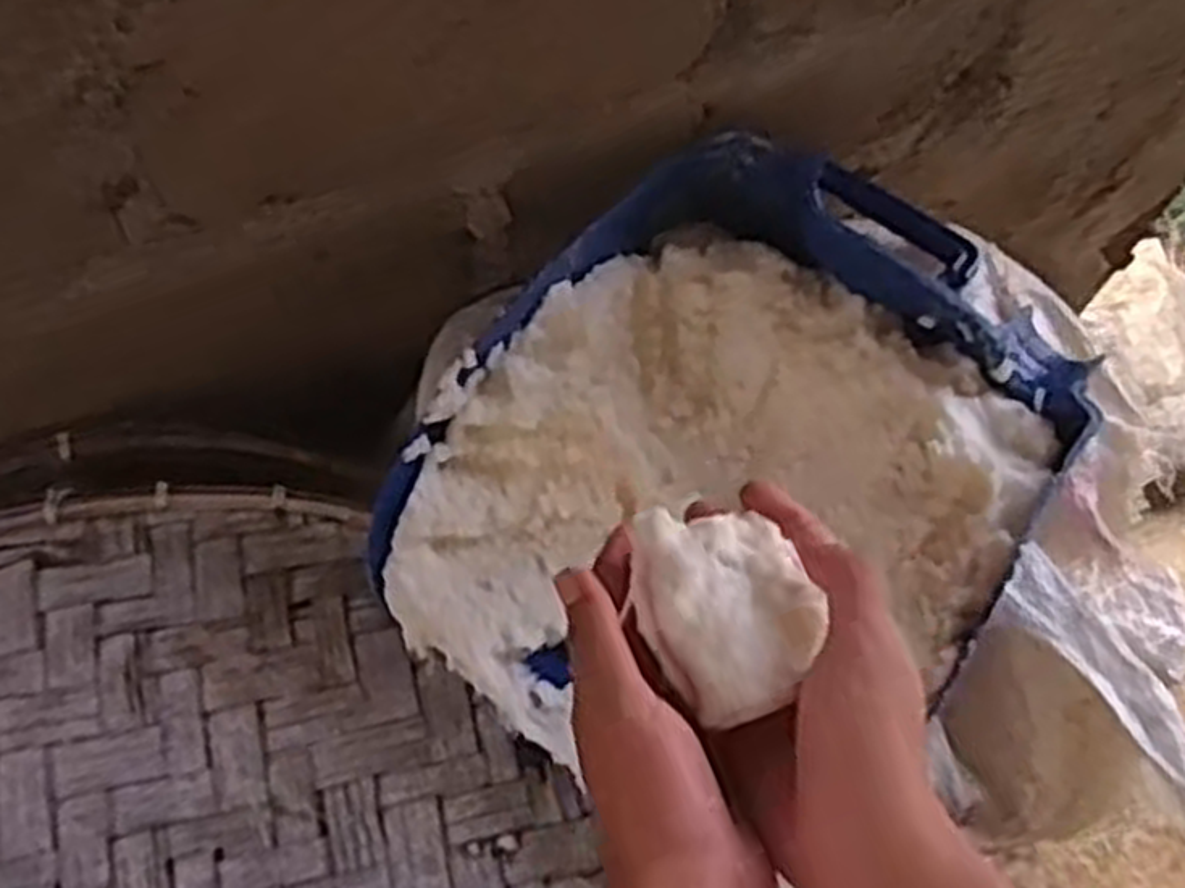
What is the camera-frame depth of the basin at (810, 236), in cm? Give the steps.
Opposite edges: (375, 505), (1090, 363)
True span across the view ≈ 40.4 cm
Apparent span = √((1090 − 375)² + (505 − 363)²) = 729 px
Focal length ≈ 1270 px
Depth = focal length × true span ÷ apparent span = 1270 × 40.4 ÷ 729 = 70.4 cm
